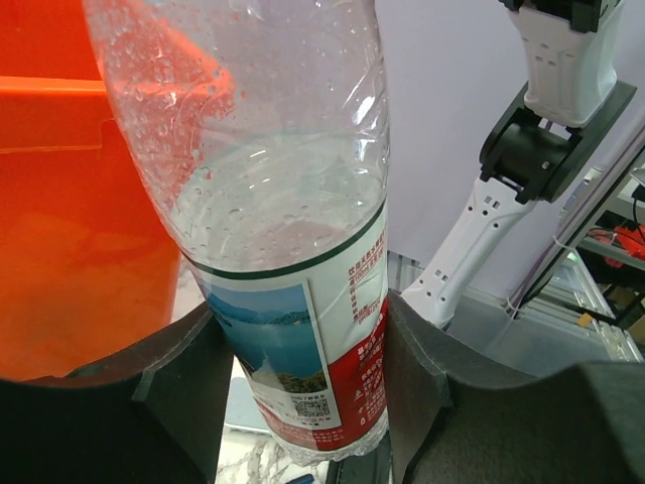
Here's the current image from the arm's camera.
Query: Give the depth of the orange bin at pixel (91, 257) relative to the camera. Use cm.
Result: That's 33.1cm.
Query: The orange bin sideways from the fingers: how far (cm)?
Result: 19.1cm to the left.
